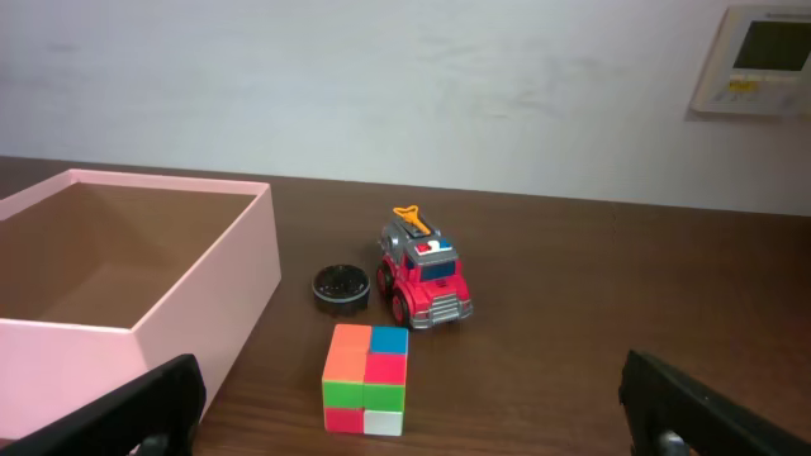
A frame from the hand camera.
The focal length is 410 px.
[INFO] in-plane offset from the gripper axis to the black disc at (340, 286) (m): left by 0.057, down by 0.133
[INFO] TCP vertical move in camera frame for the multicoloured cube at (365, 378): down
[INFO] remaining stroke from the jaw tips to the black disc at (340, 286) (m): 0.244
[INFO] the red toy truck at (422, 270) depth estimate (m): 0.338
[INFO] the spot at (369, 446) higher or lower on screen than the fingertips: lower
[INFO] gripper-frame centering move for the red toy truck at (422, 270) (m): right by 0.015, down by 0.102
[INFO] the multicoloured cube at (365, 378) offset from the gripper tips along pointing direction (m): 0.116
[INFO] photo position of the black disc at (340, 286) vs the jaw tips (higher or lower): higher
